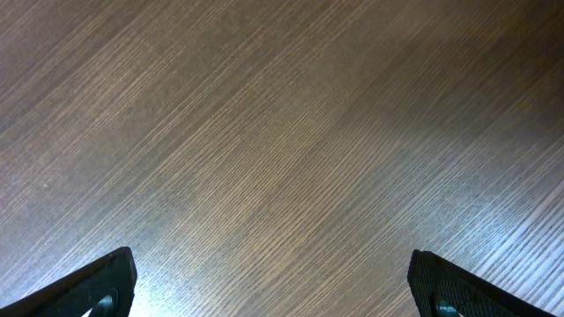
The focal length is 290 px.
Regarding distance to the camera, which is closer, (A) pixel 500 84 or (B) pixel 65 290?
(B) pixel 65 290

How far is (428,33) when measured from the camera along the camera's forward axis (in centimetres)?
25.3

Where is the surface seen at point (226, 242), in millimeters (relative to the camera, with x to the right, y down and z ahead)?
(-46, 75, 251)

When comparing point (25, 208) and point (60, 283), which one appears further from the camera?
point (25, 208)

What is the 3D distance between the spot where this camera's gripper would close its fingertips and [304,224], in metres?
0.157

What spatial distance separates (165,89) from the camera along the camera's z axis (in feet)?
0.855

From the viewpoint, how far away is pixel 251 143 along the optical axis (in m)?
0.254

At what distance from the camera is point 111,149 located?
0.260 metres

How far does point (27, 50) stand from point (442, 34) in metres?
0.384

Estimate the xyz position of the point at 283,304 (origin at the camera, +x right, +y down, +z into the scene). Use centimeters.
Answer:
(0.3, 12.7, 24.6)

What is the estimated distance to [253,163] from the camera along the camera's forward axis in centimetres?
25.3

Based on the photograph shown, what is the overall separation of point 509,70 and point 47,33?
425mm

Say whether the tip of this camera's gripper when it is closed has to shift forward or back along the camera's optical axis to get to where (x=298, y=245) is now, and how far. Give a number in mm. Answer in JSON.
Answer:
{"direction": "forward", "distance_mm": 153}

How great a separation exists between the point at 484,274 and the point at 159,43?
13.84 inches

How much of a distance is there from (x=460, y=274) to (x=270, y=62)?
0.738 ft

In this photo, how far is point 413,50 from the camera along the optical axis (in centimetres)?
25.2

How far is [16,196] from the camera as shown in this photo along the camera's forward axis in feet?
0.858

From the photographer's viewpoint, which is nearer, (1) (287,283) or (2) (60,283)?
(2) (60,283)

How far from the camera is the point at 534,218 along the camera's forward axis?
0.791 ft

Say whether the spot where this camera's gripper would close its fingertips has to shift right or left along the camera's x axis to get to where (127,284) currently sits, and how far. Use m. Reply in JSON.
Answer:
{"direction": "left", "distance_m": 0.047}

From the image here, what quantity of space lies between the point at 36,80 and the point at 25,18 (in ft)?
0.203

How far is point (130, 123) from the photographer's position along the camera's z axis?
0.260 m

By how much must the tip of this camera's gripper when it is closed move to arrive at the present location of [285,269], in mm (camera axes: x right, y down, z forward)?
(6, 63, 152)

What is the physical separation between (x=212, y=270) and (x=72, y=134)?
18.0 cm

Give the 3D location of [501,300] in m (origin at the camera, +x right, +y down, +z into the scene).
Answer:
(0.048, 0.031, 0.061)
